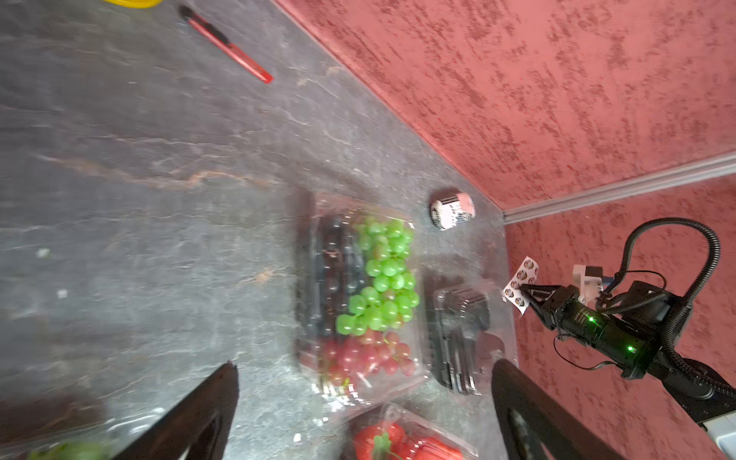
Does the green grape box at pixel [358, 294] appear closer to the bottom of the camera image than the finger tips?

No

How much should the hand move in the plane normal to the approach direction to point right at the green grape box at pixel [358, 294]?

Left by 0.7 centimetres; down by 9.5 centimetres

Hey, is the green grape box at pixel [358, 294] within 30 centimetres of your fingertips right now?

Yes

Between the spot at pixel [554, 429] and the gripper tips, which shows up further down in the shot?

The spot at pixel [554, 429]

